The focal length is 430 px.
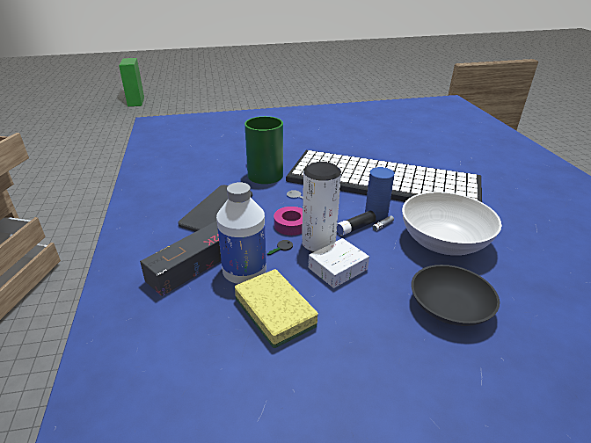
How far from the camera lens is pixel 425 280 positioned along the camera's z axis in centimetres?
59.1

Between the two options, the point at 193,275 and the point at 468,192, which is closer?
the point at 193,275

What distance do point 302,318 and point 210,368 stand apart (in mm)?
122

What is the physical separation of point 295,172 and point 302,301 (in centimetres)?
36.4

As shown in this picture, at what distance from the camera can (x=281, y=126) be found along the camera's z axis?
2.613ft

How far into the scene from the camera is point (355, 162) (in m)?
0.883

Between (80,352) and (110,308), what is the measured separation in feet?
0.243

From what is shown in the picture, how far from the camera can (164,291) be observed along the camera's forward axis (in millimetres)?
575

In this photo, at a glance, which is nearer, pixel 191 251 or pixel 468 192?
pixel 191 251

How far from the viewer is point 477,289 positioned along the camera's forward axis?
1.899 ft

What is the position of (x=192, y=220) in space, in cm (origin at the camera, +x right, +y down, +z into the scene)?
(-17.6, -0.2, 71.5)

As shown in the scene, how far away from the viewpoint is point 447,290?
0.589m

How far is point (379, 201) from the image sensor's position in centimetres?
71.5

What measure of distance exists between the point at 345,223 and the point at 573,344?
0.333 meters

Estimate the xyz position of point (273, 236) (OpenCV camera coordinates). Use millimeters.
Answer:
(-36, 24, 695)

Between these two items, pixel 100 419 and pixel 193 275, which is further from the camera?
pixel 193 275

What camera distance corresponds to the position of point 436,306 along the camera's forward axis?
0.564 meters
